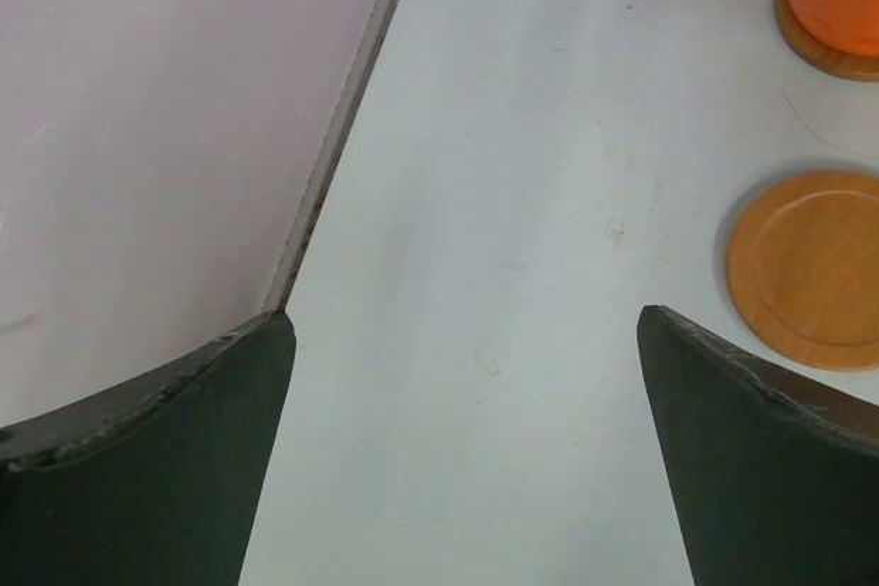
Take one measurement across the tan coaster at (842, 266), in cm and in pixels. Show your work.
Physical size ≈ 8.9 cm
Edge pixels: (842, 172), (842, 369)
Size in the image = 369 - 172 = 197 px
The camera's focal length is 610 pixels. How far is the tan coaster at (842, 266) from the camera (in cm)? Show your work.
Depth = focal length · physical size / size in the image = 610 · 8.9 / 197 = 27.6 cm
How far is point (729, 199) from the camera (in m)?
0.294
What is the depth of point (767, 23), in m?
0.309
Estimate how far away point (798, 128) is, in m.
0.291
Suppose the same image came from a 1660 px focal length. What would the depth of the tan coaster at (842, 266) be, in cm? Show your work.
Depth = focal length · physical size / size in the image = 1660 · 8.9 / 197 = 75.0 cm
